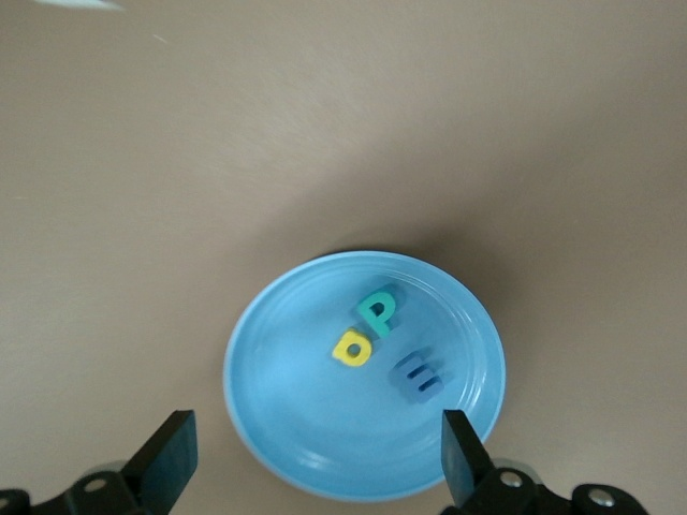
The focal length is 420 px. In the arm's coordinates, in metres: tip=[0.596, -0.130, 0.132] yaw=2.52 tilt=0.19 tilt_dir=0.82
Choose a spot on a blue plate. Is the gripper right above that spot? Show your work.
Blue plate: pixel (341, 421)
Spot straight below the gripper: (337, 296)
Error right in the picture ≈ 0.002 m
Error up in the picture ≈ -0.103 m
Picture right, in the arm's axes = (cos(yaw), sin(yaw)) = (cos(2.52), sin(2.52)) = (-0.813, 0.582)
Picture up, in the arm's axes = (-sin(yaw), cos(yaw)) = (-0.582, -0.813)
Move = error right × picture right + error up × picture up = 0.002 × (-0.813, 0.582) + (-0.103) × (-0.582, -0.813) = (0.058, 0.085) m
Target = tip + move = (0.596, -0.130) + (0.058, 0.085) = (0.654, -0.045) m
Distance to move = √(0.058² + 0.085²) = 0.103 m
Lined up (within 0.02 m)? 0.103 ≥ 0.02, so no
